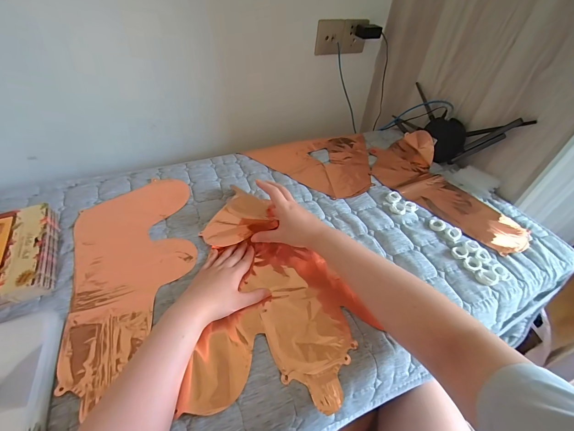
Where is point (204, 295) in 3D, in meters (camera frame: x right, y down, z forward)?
(-0.124, 0.120, 0.413)

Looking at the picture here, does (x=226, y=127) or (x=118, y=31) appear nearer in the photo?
(x=118, y=31)

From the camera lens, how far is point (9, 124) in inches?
27.59

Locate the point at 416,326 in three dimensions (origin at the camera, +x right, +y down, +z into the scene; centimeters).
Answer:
(16.1, 13.8, 34.4)

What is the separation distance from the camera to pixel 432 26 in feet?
2.32

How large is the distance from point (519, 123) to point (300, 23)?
2.067ft

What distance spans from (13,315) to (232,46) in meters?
0.85

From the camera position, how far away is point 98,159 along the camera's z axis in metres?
0.82

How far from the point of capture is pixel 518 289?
493 mm

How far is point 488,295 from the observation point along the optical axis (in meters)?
0.48

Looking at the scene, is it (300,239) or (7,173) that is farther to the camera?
(7,173)

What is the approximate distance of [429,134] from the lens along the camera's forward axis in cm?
74.4

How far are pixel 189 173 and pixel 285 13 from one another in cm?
55.8

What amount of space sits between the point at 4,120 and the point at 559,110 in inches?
48.55

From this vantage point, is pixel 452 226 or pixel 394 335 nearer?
pixel 394 335

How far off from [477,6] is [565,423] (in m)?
0.76

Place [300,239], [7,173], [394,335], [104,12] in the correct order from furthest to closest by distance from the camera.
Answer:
1. [7,173]
2. [104,12]
3. [300,239]
4. [394,335]

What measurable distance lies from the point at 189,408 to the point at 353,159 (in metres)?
0.64

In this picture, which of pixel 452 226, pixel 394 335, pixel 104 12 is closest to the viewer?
pixel 394 335

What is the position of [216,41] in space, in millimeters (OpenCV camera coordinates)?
(-215, -530, 840)

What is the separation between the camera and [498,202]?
25.28 inches

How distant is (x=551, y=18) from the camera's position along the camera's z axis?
50.2cm

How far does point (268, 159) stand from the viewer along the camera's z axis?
84.4 cm
